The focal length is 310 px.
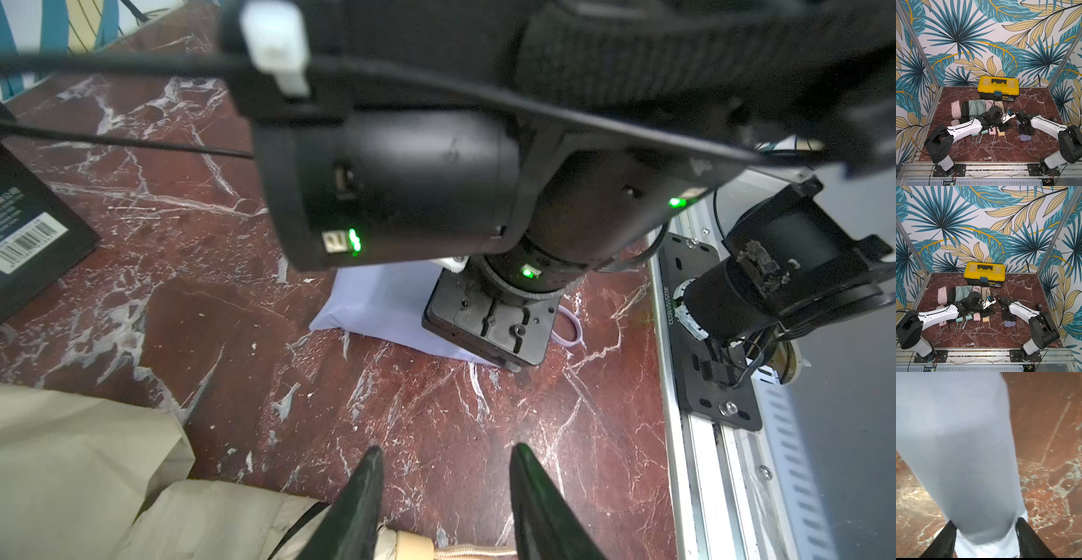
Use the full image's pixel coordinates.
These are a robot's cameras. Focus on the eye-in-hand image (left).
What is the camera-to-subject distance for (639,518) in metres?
0.236

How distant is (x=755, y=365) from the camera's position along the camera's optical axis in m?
0.279

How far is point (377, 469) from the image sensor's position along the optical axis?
3.32 inches

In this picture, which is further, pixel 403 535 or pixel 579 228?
pixel 403 535

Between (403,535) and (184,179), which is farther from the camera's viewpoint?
(184,179)

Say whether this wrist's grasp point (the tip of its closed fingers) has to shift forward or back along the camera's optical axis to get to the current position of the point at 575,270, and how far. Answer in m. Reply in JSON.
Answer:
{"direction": "forward", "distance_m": 0.034}

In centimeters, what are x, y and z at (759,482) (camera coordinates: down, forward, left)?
(16.0, 26.1, -26.1)

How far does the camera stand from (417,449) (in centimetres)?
23.3

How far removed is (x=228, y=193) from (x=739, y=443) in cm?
52.6

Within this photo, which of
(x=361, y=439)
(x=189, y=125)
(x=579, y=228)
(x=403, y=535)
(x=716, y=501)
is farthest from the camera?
(x=189, y=125)

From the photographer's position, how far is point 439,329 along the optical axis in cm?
17.8

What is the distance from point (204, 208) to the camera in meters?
0.303

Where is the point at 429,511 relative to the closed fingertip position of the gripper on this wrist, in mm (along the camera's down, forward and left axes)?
(100, 121, 12)

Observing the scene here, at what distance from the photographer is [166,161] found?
32.1 cm

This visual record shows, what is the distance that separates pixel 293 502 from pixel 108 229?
281mm

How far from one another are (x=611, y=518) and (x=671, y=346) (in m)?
0.164

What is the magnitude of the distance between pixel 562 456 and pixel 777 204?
0.782 feet

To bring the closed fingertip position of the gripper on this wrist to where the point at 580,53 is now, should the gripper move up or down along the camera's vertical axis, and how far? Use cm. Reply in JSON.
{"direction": "up", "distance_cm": 9.0}

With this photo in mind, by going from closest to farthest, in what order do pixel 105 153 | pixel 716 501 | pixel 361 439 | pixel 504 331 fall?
pixel 504 331
pixel 361 439
pixel 716 501
pixel 105 153

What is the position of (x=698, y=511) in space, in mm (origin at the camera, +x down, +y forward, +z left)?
(171, 245, -197)

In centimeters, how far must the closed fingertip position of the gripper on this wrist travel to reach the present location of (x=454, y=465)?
15.8

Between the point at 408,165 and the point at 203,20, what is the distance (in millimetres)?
617

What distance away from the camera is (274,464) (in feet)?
0.705

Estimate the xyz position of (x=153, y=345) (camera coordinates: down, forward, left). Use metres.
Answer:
(0.047, 0.238, 0.223)

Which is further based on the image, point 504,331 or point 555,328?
point 555,328

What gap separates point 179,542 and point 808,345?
0.563 m

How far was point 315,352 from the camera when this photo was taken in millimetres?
254
